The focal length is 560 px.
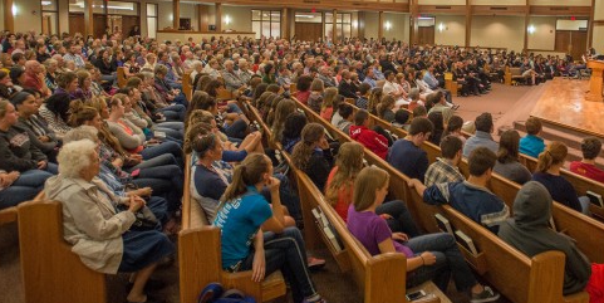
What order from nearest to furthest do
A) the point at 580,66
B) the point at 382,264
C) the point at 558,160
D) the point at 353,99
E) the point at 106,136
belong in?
the point at 382,264
the point at 558,160
the point at 106,136
the point at 353,99
the point at 580,66

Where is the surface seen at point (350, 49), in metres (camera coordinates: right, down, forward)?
(1.57, -3.27, 17.78)

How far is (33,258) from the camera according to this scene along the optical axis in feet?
9.44

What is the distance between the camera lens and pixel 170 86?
30.9ft

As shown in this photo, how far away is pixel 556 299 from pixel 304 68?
30.6ft

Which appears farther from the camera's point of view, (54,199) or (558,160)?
(558,160)

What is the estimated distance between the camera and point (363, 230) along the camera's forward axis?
2.78 meters

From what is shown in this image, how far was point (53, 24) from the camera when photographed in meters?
17.9

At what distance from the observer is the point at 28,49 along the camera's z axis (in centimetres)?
1054

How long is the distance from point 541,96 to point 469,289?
9.68 metres

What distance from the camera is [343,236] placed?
109 inches

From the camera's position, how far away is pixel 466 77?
15.4m

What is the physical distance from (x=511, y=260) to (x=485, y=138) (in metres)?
2.27

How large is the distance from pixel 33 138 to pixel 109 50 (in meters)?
6.50

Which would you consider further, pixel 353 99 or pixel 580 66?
pixel 580 66

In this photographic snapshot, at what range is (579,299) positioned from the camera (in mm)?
2628

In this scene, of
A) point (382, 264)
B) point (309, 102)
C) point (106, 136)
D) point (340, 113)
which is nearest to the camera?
point (382, 264)

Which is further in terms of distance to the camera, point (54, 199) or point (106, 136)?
point (106, 136)

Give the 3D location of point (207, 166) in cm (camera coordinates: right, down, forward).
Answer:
(-58, 9, 347)

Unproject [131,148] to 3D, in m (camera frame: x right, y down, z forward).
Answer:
(-1.51, -0.02, 4.98)

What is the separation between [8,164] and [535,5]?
24367mm

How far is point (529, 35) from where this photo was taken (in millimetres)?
25208

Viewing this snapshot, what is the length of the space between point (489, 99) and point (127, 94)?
10.6 meters
